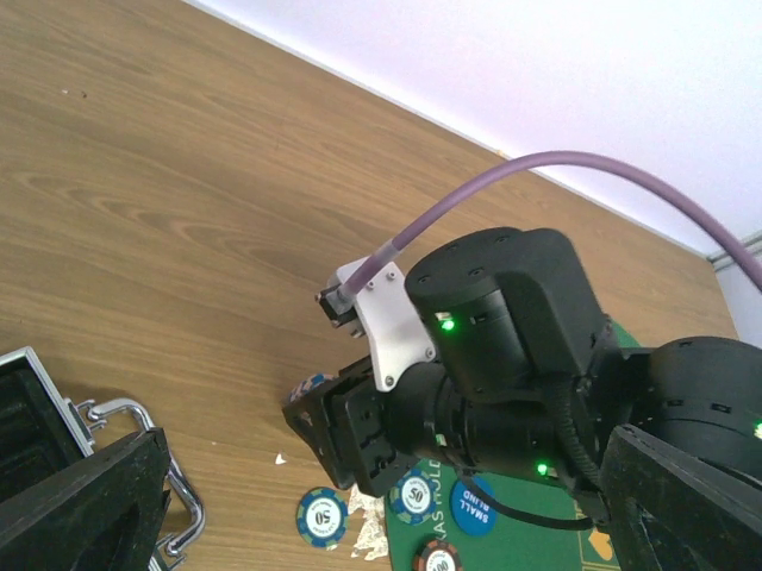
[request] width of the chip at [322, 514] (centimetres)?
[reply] Approximately 3.8 cm
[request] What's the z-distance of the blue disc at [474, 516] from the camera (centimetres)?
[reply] Approximately 39.5 cm
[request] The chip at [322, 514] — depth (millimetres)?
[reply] Approximately 342 mm
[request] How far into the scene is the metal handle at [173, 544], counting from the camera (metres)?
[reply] Approximately 0.275 m
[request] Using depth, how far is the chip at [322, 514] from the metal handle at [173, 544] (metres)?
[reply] Approximately 0.106 m
